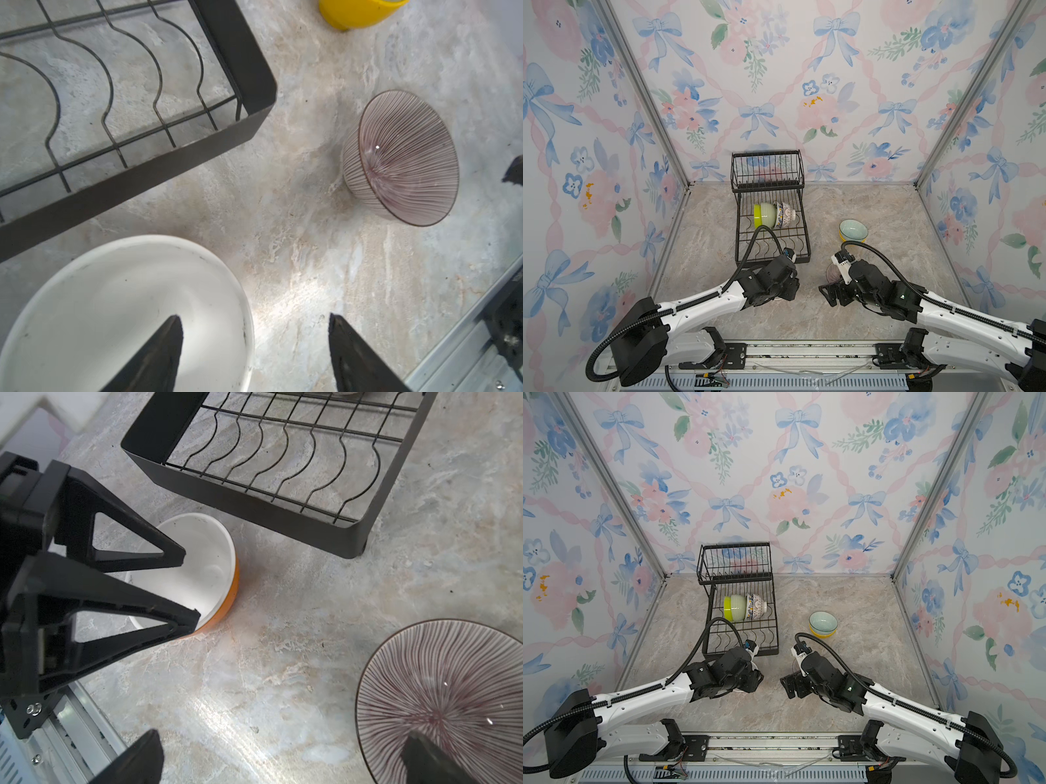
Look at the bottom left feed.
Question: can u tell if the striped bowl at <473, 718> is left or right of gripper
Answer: Going by the photo, right.

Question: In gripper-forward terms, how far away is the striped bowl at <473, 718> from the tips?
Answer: Around 0.070 m forward.

